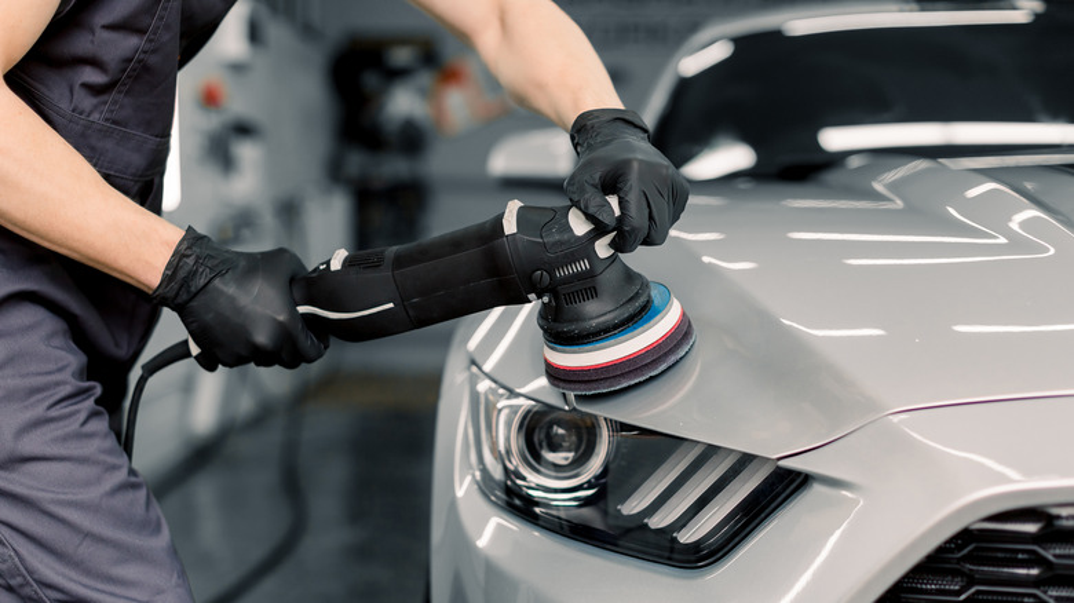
Report the point-to-point distance between the headlight lens at column 620, row 479 and the dual action polisher at column 510, row 271. Give it in feet. No need to be exact.
1

Give me the range from the camera to the headlight lens at column 620, row 479. Give it in feet. No need to be exact.
5

Check: the black nitrile glove at column 237, row 304 nearer than 2.4 feet to camera?
No

How far from the camera would you say the dual action polisher at column 510, row 271 is in feet? No need to be exact.
5

